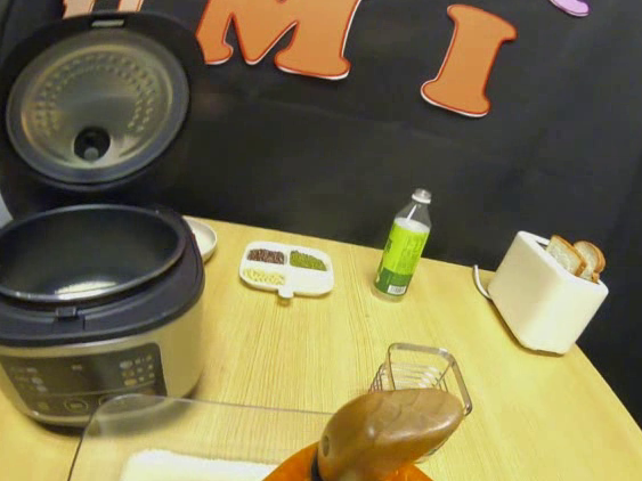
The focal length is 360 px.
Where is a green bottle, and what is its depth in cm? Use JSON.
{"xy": [403, 258], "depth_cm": 60.1}
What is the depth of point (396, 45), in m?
0.608
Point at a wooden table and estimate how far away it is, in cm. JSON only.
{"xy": [520, 435], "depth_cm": 38.3}
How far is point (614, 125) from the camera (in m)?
0.677
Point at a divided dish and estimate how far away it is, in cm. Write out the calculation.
Location: (285, 268)
Edge pixels: (239, 264), (334, 277)
Apparent span = sqrt((334 - 239)^2 + (277 - 264)^2) = 96 px
Actual span ≈ 17.2 cm
Distance = focal length * actual span / apparent span = 360 * 17.2 / 96 = 64.5 cm
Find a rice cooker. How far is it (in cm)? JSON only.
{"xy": [81, 316], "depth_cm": 21.0}
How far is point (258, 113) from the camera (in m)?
0.687
